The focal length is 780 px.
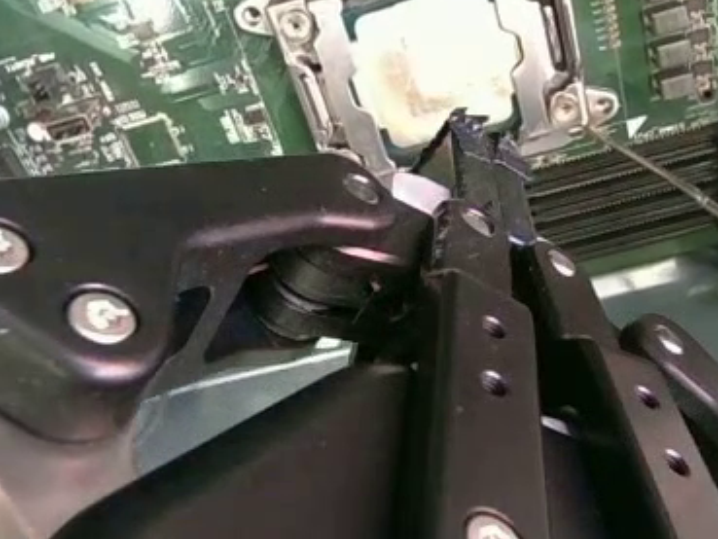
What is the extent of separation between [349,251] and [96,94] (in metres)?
0.16

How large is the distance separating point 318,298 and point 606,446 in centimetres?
4.4

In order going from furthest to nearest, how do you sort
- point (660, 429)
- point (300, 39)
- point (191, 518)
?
point (300, 39), point (660, 429), point (191, 518)

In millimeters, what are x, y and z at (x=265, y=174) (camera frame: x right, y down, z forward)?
(-12, -13, 103)

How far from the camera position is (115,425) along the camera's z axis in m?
0.07

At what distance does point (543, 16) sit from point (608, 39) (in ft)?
0.08

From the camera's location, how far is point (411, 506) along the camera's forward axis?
2.65 inches

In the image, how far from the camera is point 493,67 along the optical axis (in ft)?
0.71

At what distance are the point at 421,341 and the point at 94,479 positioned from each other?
3.9 centimetres

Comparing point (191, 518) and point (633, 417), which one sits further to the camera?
point (633, 417)

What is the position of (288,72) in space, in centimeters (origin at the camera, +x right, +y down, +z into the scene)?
(-2.1, -5.9, 23.0)

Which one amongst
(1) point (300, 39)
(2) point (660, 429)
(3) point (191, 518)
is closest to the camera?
(3) point (191, 518)

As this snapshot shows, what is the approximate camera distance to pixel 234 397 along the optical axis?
0.917ft

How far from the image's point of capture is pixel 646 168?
240 millimetres

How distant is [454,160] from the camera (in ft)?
0.49

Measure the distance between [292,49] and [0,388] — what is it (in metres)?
0.17

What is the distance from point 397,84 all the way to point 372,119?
0.045ft

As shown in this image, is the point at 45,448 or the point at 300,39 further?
the point at 300,39

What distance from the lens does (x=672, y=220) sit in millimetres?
251

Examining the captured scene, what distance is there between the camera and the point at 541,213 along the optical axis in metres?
0.25

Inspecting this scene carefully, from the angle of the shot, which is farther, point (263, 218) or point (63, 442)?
point (263, 218)

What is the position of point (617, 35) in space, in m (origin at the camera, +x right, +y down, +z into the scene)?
(0.076, -0.069, 0.218)

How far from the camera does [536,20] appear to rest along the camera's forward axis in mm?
211
